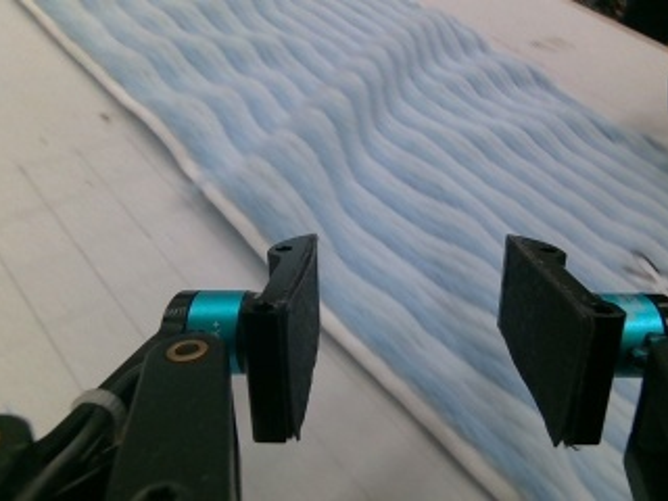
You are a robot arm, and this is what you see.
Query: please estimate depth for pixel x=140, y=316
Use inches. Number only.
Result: 5.6
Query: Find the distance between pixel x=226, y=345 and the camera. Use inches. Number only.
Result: 2.8
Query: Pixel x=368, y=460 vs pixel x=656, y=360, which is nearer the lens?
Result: pixel x=656, y=360
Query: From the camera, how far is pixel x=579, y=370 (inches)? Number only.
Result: 2.7
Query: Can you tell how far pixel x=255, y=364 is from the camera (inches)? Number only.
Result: 2.9
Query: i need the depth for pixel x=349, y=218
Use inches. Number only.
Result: 7.4
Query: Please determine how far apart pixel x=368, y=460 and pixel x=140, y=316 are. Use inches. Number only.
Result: 3.1
